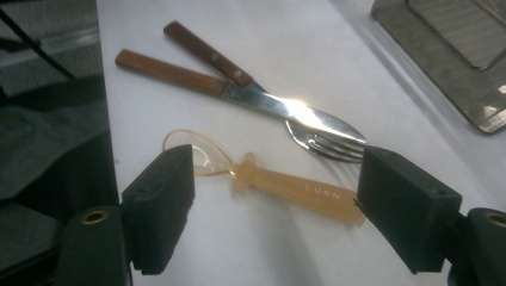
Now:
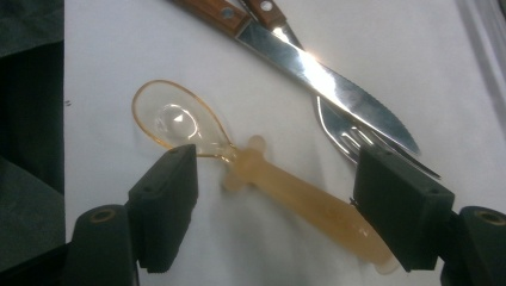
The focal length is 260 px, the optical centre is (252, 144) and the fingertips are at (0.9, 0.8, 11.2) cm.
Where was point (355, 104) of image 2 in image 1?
[312, 119]
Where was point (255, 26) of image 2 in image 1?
[234, 86]
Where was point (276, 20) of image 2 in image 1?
[246, 80]
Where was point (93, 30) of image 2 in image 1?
[128, 113]
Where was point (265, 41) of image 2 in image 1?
[242, 93]
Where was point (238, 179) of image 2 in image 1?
[241, 184]
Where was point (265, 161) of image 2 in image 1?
[258, 167]
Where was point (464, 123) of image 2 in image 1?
[395, 115]
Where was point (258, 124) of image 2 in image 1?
[248, 147]
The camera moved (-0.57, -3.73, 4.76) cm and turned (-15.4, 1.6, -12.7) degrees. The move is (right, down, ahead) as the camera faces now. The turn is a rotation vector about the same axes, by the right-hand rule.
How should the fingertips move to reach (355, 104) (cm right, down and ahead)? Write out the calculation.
Same point in image 1: (312, 119)
Lens distortion: small
Without the rotation = (312, 119) rotated by (15.4, -1.6, 12.7) degrees = (320, 60)
Parallax in y = 60 − 104 = -44 px
Pixels from centre = 60 − 144 = -84 px
Depth = (focal length × move down − pixels from centre × move ahead) ÷ parallax = (260 × (-3.73) − (-84) × 4.76) ÷ (-44) = (-969.8 − (-399.84)) ÷ (-44) = -569.96 ÷ (-44) = 13.0 cm
Right of the camera = (x − centre x) × depth ÷ focal length = (355 − 252) × 13.0 ÷ 260 = 5.2 cm
Down from the camera = (y − centre y) × depth ÷ focal length = (104 − 144) × 13.0 ÷ 260 = -2.0 cm
From the fingertips = (right, down, depth) − fingertips = (5.2, -2.0, 13.0) − (0.9, 0.8, 11.2) = (4.3, -2.8, 1.8) cm
If I closed now, would that point be between the fingertips? no
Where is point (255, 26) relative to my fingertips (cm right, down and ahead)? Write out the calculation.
Same point in image 1: (234, 86)
Lens distortion: small, but the point shifts too little to triangulate reliably
Depth by eye ≈ 13.3 cm
Right of the camera = (x − centre x) × depth ÷ focal length = (255 − 252) × 13.3 ÷ 260 = 0.2 cm
Down from the camera = (y − centre y) × depth ÷ focal length = (26 − 144) × 13.3 ÷ 260 = -6.0 cm
From the fingertips = (right, down, depth) − fingertips = (0.2, -6.0, 13.3) − (0.9, 0.8, 11.2) = (-0.7, -6.8, 2.1) cm
If I closed now, would that point be between the fingertips? no
